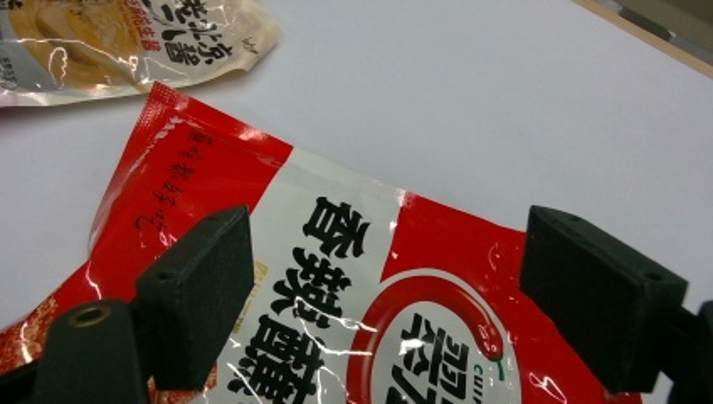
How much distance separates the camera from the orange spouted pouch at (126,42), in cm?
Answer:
about 18.0 centimetres
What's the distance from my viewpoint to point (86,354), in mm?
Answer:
about 50 millimetres
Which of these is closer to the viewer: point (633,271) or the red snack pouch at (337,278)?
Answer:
point (633,271)
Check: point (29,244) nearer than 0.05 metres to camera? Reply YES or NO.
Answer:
NO
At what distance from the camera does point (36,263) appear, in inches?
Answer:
about 5.1 inches
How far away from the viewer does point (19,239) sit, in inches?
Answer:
about 5.2 inches
